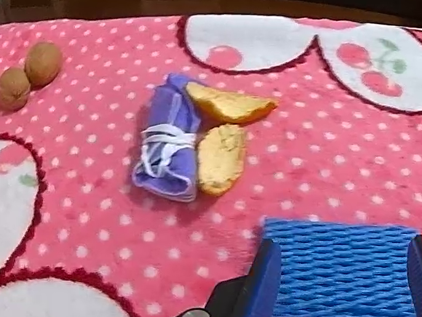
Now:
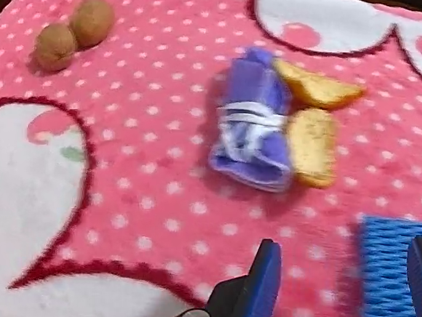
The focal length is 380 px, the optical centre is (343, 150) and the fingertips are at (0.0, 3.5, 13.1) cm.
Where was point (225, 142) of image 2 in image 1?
[144, 161]
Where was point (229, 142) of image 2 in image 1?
[147, 161]
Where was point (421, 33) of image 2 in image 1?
[344, 41]
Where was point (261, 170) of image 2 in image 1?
[172, 183]
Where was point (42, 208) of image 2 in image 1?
[4, 228]
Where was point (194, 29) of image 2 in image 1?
[130, 62]
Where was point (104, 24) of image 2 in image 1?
[52, 65]
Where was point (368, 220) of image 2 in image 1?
[268, 222]
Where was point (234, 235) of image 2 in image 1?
[152, 241]
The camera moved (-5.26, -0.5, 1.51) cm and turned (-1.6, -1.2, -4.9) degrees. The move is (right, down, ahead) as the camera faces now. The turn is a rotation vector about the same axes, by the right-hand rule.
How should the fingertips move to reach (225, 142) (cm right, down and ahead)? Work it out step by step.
Same point in image 1: (144, 161)
Lens distortion: too large to triangulate
Depth by eye ≈ 18.6 cm
Right of the camera ≈ -6.0 cm
Down from the camera ≈ -0.4 cm
From the fingertips = (right, down, depth) − fingertips = (-6.0, -0.4, 18.6) − (0.0, 3.5, 13.1) = (-6.0, -3.9, 5.5) cm
Between the fingers? no
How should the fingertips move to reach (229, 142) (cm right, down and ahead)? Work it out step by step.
Same point in image 1: (147, 161)
Lens distortion: too large to triangulate
Depth by eye ≈ 18.7 cm
Right of the camera ≈ -5.8 cm
Down from the camera ≈ -0.4 cm
From the fingertips = (right, down, depth) − fingertips = (-5.8, -0.4, 18.7) − (0.0, 3.5, 13.1) = (-5.8, -3.9, 5.6) cm
Between the fingers? no
